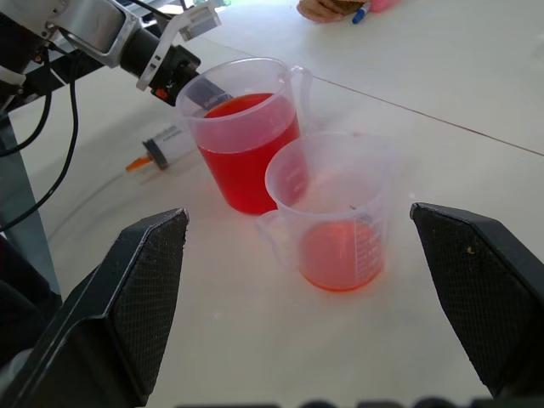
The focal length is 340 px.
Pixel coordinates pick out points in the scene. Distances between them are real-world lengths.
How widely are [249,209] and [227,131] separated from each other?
7.8 centimetres

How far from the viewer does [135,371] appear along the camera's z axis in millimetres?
65

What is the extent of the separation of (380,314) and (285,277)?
0.070m

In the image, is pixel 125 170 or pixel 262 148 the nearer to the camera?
pixel 262 148

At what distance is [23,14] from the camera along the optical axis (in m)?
0.264

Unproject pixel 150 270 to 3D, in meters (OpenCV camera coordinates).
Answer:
(-0.025, 0.014, 0.072)

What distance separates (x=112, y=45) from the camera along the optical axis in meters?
0.304

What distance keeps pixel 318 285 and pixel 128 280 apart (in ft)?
0.601

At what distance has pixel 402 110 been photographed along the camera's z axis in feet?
1.163

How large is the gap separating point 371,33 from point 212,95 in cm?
35.1

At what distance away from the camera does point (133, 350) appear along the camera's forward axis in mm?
64

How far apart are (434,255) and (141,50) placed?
1.054 ft

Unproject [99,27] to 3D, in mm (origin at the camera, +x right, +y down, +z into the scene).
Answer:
(-147, -155, 294)

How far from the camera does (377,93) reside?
0.387 meters

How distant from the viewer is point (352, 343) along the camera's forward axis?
201mm

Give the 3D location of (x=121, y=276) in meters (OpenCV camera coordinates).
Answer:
(-0.027, 0.014, 0.063)

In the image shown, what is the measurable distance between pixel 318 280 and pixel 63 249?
25.7cm

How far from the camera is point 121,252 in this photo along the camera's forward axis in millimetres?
70

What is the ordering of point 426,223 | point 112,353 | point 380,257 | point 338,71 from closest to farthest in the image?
point 112,353 → point 426,223 → point 380,257 → point 338,71

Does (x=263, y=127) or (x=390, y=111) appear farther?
(x=390, y=111)

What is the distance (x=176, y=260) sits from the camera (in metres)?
0.089

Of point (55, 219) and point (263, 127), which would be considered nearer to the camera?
point (263, 127)

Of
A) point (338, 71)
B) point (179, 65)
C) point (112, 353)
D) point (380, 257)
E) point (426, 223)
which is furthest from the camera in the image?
point (338, 71)
